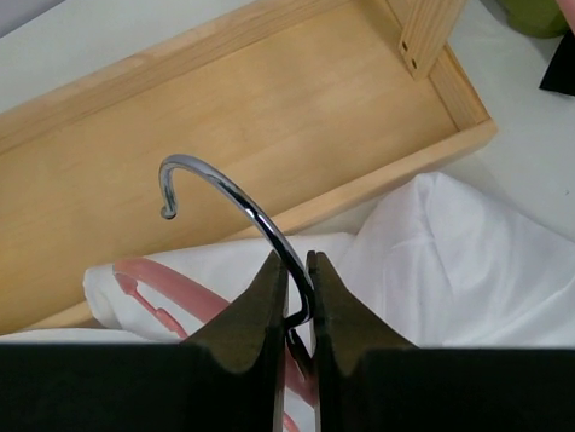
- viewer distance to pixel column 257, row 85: 52.0 cm
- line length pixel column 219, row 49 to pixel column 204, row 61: 2.2 cm
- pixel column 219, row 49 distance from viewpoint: 51.5 cm
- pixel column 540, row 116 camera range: 48.5 cm
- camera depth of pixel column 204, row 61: 52.5 cm
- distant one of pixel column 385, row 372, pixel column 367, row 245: pixel column 367, row 245
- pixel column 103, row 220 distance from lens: 51.1 cm
